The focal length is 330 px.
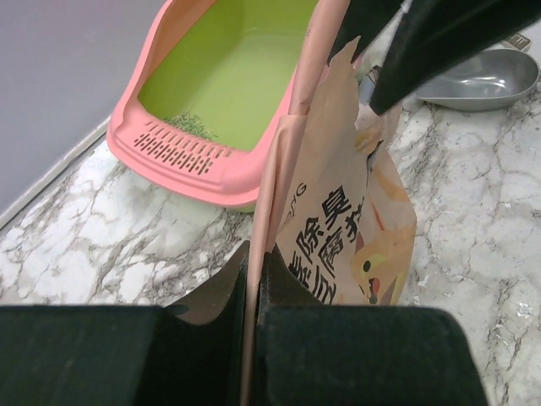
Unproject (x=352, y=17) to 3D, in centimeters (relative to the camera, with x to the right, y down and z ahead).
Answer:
(4.0, -9.6, 16.7)

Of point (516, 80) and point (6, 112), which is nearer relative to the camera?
point (516, 80)

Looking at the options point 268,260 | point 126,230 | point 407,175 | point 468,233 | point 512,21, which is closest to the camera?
point 268,260

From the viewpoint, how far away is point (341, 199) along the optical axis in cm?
19.0

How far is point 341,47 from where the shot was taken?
0.17m

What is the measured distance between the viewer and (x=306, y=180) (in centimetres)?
15.7

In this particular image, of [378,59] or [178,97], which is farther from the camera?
[178,97]

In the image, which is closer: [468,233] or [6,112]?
[468,233]

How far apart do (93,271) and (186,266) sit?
141mm

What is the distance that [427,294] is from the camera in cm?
34.6

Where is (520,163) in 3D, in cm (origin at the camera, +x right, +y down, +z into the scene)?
(28.9, -5.1, 38.4)

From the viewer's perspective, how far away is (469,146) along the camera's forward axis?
40.7 cm

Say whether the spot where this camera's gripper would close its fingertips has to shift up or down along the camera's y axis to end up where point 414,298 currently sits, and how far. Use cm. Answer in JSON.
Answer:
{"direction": "down", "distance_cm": 7.7}

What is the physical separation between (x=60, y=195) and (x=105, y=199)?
90 mm

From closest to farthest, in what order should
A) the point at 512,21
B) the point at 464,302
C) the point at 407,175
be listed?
1. the point at 512,21
2. the point at 464,302
3. the point at 407,175

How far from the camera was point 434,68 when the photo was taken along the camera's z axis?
154 mm

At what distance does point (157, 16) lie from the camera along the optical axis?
0.44 metres

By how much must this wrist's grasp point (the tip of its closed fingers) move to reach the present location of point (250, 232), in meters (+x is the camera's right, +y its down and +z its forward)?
(-0.022, 0.013, 0.276)

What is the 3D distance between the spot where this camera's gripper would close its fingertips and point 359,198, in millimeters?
87

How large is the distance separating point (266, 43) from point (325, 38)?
50.3cm

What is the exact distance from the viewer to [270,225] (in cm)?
11.9

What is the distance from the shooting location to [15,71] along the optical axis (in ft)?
1.52

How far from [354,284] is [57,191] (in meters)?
0.52

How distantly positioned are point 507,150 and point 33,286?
0.65 meters

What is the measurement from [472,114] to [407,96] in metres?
0.33

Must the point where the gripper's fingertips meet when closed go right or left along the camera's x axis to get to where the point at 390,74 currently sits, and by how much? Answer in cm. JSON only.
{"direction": "right", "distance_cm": 6.0}

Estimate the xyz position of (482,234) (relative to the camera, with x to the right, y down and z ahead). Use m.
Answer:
(0.228, 0.030, 0.359)
